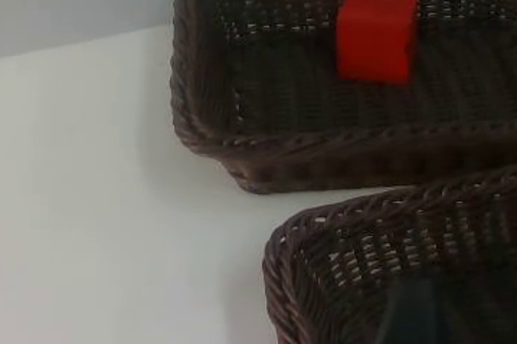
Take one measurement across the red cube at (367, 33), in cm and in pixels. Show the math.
True span ≈ 5.3 cm
Edges: (337, 31), (415, 37)
Apparent span = sqrt((415 - 337)^2 + (37 - 31)^2) = 78 px
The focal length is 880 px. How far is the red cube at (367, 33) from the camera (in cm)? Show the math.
Distance = focal length * true span / apparent span = 880 * 5.3 / 78 = 59.8 cm
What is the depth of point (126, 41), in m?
0.67
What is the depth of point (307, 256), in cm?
47.2
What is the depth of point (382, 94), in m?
0.61
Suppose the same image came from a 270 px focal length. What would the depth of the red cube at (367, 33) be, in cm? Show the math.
Distance = focal length * true span / apparent span = 270 * 5.3 / 78 = 18.3 cm
